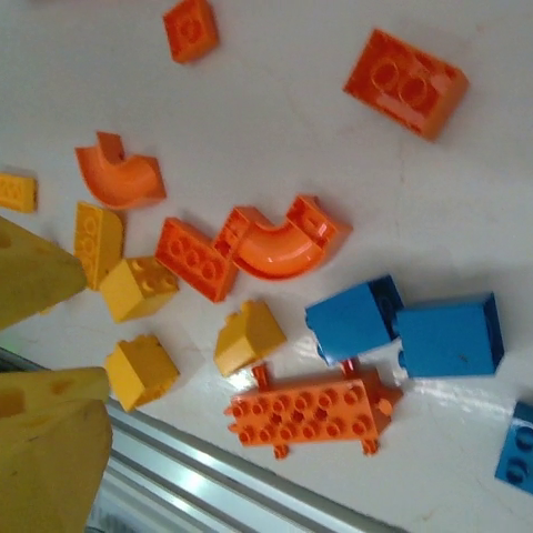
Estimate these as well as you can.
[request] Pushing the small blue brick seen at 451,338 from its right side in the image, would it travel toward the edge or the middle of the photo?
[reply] the middle
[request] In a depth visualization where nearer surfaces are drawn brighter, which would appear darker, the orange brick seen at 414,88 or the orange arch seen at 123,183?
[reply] the orange arch
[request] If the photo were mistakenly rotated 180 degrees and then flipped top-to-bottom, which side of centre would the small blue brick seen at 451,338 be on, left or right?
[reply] left
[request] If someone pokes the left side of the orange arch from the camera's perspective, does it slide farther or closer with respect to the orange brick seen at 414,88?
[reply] closer
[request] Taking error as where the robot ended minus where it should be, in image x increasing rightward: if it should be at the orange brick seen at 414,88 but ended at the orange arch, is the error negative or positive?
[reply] negative
